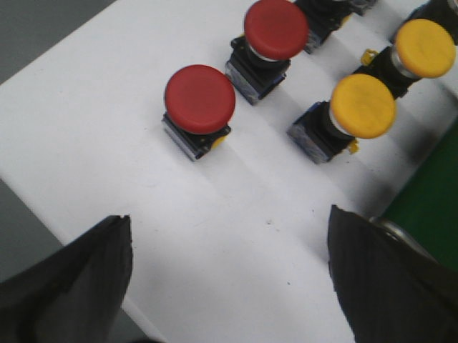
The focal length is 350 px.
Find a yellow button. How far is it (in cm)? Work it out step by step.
Position in the image: (363, 105)
Edge pixels: (339, 82), (387, 130)
Apparent size = sqrt((387 - 339)^2 + (130 - 82)^2) = 68 px
Actual size: about 3.8 cm
Distance from the camera = focal length * actual size / apparent size = 350 * 3.8 / 68 = 19.6 cm
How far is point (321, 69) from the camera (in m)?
0.286
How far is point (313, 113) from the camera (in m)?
0.238
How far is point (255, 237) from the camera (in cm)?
24.9
